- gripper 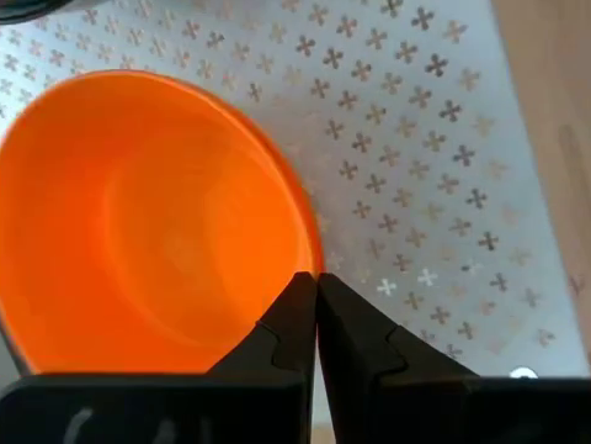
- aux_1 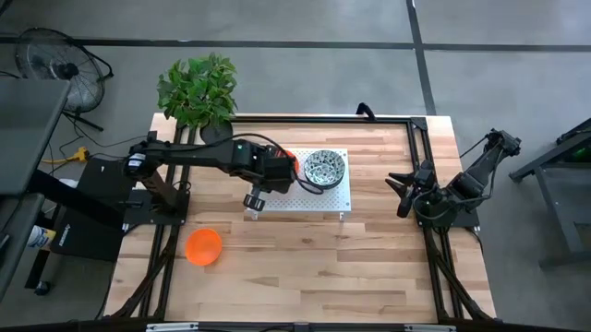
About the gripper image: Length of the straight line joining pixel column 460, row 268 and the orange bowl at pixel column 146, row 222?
117 mm.
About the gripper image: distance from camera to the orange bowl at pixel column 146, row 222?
150 mm.
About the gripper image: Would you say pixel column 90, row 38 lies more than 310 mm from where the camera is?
No.
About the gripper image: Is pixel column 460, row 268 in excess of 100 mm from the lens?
Yes.
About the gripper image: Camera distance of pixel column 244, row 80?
147 mm.
